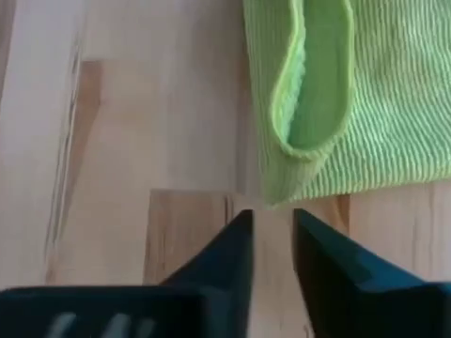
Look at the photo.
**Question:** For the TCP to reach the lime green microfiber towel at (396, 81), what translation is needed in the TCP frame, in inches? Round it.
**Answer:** right 2 inches, up 2 inches and forward 1 inch

